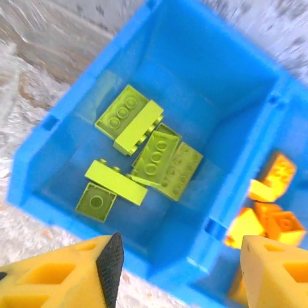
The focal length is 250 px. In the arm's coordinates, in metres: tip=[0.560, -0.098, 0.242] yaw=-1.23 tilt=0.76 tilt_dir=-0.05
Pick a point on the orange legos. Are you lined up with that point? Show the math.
Orange legos: pixel (270, 206)
Spot straight below the gripper: (117, 227)
Error right in the picture: about 0.192 m
Error up in the picture: about 0.025 m
Picture right, in the arm's axes = (cos(yaw), sin(yaw)) = (cos(-1.23), sin(-1.23)) = (0.334, -0.942)
Picture up, in the arm's axes = (-sin(yaw), cos(yaw)) = (0.942, 0.334)
Move = error right * picture right + error up * picture up = 0.192 * (0.334, -0.942) + 0.025 * (0.942, 0.334) = (0.088, -0.173) m
Goal = tip + move = (0.560, -0.098) + (0.088, -0.173) = (0.648, -0.271) m
Length of the move = sqrt(0.088^2 + (-0.173)^2) = 0.194 m
Lined up (within 0.02 m)? 0.194 >= 0.02, so no
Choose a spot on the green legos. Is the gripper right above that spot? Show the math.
Green legos: pixel (147, 151)
Spot straight below the gripper: (117, 227)
Error right in the picture: about 0.027 m
Error up in the picture: about 0.084 m
Picture right, in the arm's axes = (cos(yaw), sin(yaw)) = (cos(-1.23), sin(-1.23)) = (0.334, -0.942)
Picture up, in the arm's axes = (-sin(yaw), cos(yaw)) = (0.942, 0.334)
Move = error right * picture right + error up * picture up = 0.027 * (0.334, -0.942) + 0.084 * (0.942, 0.334) = (0.088, 0.003) m
Goal = tip + move = (0.560, -0.098) + (0.088, 0.003) = (0.648, -0.095) m
Length of the move = sqrt(0.088^2 + 0.003^2) = 0.088 m
Lined up (within 0.02 m)? 0.088 >= 0.02, so no
